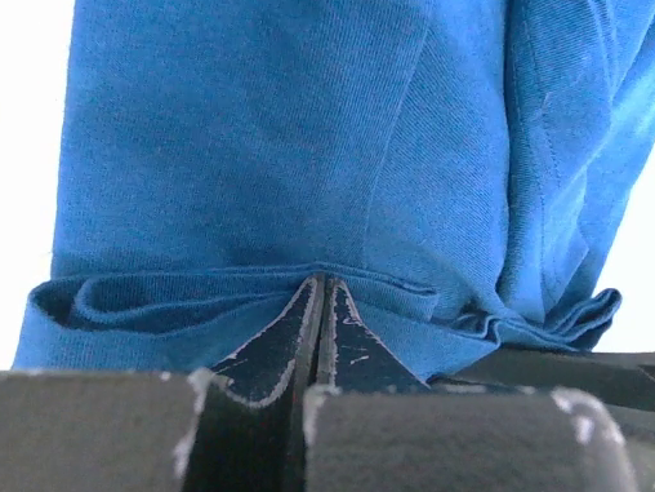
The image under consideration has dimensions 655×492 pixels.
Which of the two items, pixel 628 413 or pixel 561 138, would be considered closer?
pixel 628 413

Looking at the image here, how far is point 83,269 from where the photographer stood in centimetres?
12.0

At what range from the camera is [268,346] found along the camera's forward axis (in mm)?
93

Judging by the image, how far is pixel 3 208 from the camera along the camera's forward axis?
11.2 cm

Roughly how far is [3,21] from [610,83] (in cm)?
16.0

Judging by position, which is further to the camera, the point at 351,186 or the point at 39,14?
the point at 351,186

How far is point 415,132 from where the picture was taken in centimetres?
13.2

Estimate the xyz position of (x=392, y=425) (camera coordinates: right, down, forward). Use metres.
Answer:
(0.004, 0.011, 0.032)

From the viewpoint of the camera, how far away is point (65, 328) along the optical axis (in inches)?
4.52

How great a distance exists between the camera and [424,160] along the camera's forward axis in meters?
0.136

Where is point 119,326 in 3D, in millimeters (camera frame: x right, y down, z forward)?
(-49, 19, 121)

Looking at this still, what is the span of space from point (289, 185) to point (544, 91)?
0.272 ft

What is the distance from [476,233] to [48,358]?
0.116 m

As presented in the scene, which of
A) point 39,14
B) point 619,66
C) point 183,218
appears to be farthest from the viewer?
point 619,66

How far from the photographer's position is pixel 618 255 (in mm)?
234

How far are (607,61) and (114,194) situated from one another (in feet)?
0.471

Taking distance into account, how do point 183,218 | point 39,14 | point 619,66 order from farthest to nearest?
1. point 619,66
2. point 183,218
3. point 39,14

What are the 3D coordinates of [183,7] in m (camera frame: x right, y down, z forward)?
(-0.031, -0.051, 0.107)

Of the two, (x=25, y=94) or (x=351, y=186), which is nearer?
(x=25, y=94)

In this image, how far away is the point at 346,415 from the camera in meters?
0.032

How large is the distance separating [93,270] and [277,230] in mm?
45

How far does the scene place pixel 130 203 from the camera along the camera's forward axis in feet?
0.388
